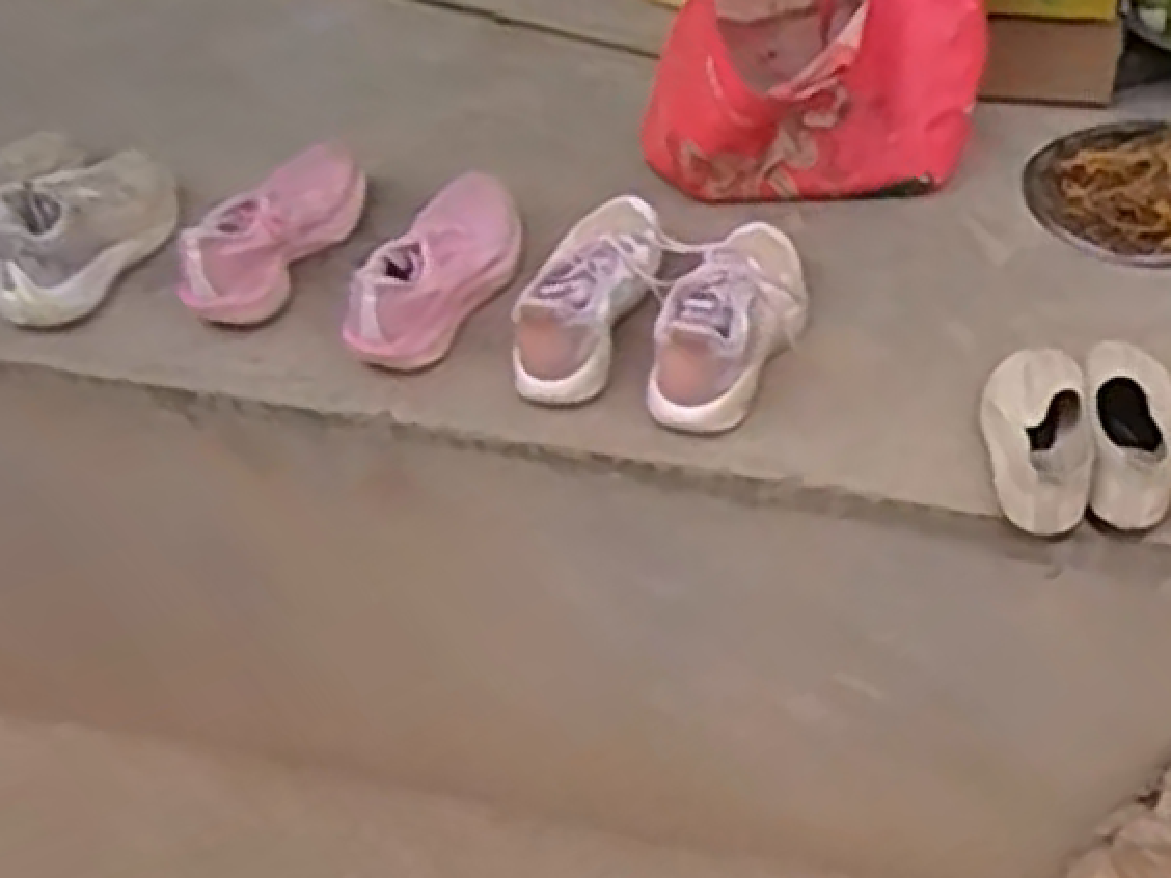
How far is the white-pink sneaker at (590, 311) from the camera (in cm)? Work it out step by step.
Edge pixels: (635, 195), (531, 401)
Physical span parallel to the image plane: about 22.4 cm
Span in pixels = sqrt((635 - 531)^2 + (401 - 195)^2) = 231 px
Focal length: about 1410 px
Distance = focal length * physical span / span in pixels = 1410 * 22.4 / 231 = 136.7 cm
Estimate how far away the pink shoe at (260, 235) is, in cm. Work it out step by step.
Edge pixels: (185, 305), (363, 171)
Physical span parallel to the image plane: about 22.1 cm
Span in pixels = sqrt((363 - 185)^2 + (305 - 171)^2) = 223 px
Distance = focal length * physical span / span in pixels = 1410 * 22.1 / 223 = 139.7 cm
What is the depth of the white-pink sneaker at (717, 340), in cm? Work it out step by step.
Edge pixels: (774, 225), (672, 430)
Physical span parallel to the image plane: about 21.8 cm
Span in pixels = sqrt((774 - 672)^2 + (430 - 225)^2) = 229 px
Distance = focal length * physical span / span in pixels = 1410 * 21.8 / 229 = 134.2 cm
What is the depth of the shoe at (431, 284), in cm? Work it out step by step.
Edge pixels: (506, 186), (356, 358)
Physical span parallel to the image plane: about 22.0 cm
Span in pixels = sqrt((506 - 356)^2 + (358 - 186)^2) = 228 px
Distance = focal length * physical span / span in pixels = 1410 * 22.0 / 228 = 136.1 cm
